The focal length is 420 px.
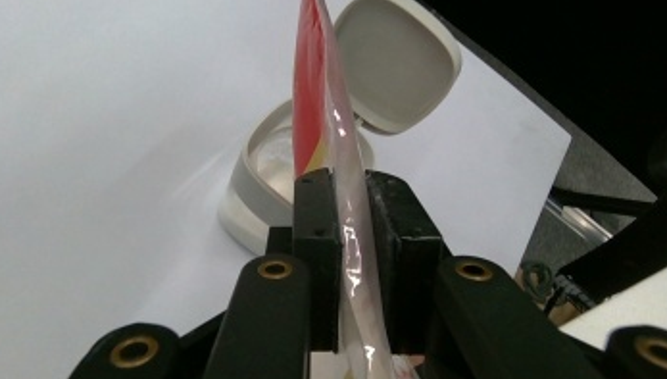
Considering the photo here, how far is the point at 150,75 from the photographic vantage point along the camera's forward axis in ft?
1.13

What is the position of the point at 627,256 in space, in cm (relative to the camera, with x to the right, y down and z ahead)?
(34.8, 8.0, 51.3)

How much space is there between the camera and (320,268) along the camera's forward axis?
0.08 metres

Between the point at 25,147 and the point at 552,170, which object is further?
the point at 552,170

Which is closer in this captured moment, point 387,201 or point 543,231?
point 387,201

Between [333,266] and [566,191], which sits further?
[566,191]

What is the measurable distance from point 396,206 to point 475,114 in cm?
40.6

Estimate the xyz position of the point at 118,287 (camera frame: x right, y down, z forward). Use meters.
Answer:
(-0.146, 0.067, 0.272)

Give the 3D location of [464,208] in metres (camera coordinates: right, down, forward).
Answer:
(0.125, 0.019, 0.411)

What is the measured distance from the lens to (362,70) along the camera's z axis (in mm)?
254

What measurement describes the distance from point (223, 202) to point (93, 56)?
0.17 metres

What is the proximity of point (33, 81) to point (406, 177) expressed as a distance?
12.61 inches

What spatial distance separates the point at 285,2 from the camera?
1.416ft

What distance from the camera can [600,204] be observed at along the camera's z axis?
1.35 m

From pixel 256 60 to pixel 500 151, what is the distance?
270 mm

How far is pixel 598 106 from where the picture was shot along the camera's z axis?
1231 mm

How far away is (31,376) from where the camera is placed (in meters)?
0.23

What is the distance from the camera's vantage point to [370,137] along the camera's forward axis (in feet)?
1.32

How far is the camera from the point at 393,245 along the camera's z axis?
0.08 metres

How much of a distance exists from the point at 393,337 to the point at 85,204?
10.86 inches

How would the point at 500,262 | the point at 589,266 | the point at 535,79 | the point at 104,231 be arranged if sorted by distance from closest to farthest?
the point at 104,231 < the point at 500,262 < the point at 589,266 < the point at 535,79

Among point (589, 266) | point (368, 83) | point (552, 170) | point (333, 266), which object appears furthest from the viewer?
point (589, 266)

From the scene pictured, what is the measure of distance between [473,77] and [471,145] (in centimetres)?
9.1
